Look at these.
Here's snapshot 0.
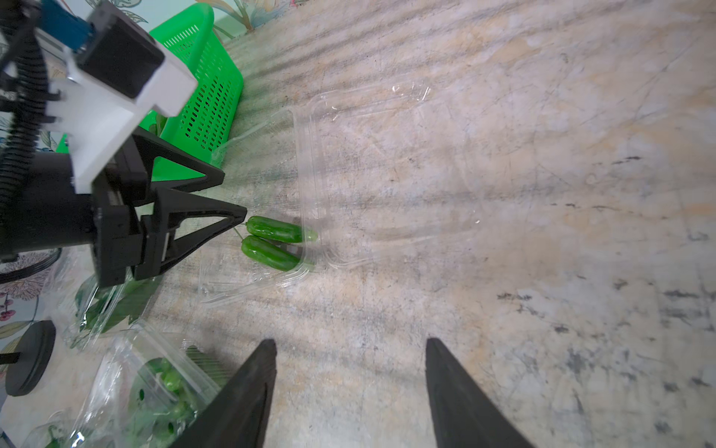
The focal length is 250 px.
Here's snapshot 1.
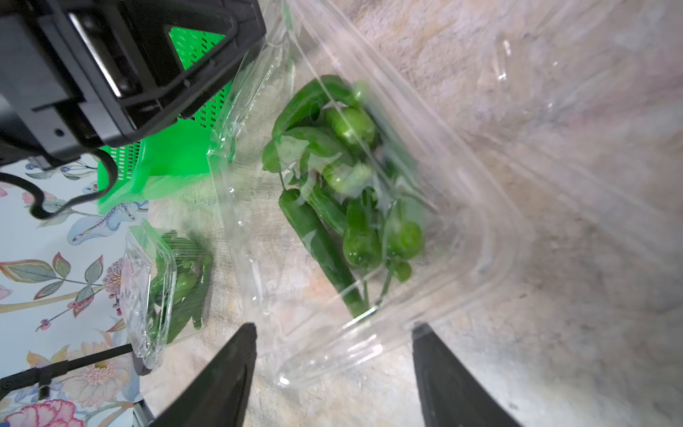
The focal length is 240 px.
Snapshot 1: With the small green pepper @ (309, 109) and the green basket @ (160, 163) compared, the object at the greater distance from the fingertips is the green basket.
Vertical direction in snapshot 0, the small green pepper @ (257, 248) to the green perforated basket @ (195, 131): up.
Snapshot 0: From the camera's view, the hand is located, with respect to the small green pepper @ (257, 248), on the right.
